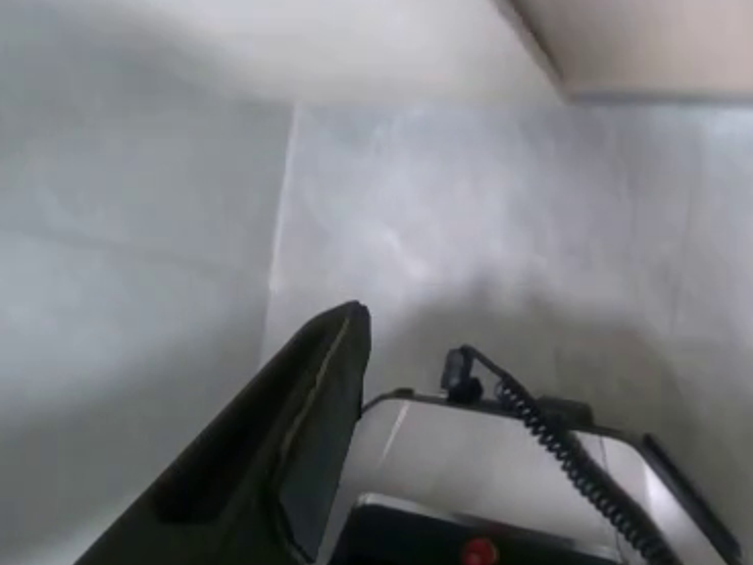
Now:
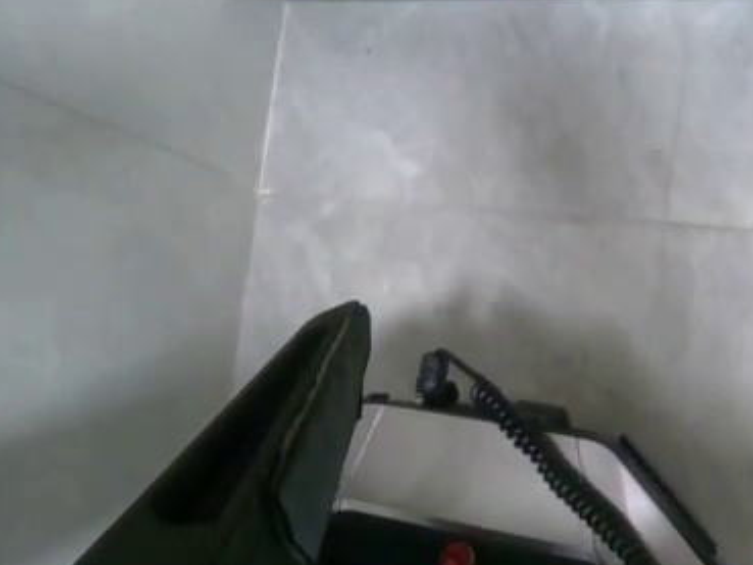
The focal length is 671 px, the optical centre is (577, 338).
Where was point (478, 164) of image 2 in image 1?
[486, 268]
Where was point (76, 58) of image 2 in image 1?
[89, 189]
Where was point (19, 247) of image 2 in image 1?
[35, 380]
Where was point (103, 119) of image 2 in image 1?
[116, 243]
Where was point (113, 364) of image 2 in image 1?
[127, 474]
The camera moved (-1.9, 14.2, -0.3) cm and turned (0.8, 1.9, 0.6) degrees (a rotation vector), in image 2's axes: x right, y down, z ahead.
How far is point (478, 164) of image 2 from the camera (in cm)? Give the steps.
Match in image 1: (486, 268)
Lens distortion: small
With the camera's turn undone = (486, 268) rotated by (-0.8, -1.9, -0.6) degrees = (463, 278)
Parallax in y = 278 - 164 = 114 px
Pixels from centre = 278 - 338 = -60 px
Depth = (focal length * move down - pixels from centre * move ahead) / parallax = (671 * 14.2 - (-60) * (-0.3)) / 114 = (9528.2 - 18) / 114 = 9510.2 / 114 = 83.4 cm
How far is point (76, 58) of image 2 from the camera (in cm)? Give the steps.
Match in image 1: (89, 189)
Lens distortion: small
With the camera's turn undone = (89, 189) rotated by (-0.8, -1.9, -0.6) degrees = (54, 201)
Parallax in y = 201 - 58 = 143 px
Pixels from centre = 201 - 338 = -137 px
Depth = (focal length * move down - pixels from centre * move ahead) / parallax = (671 * 14.2 - (-137) * (-0.3)) / 143 = (9528.2 - 41.1) / 143 = 9487.1 / 143 = 66.3 cm
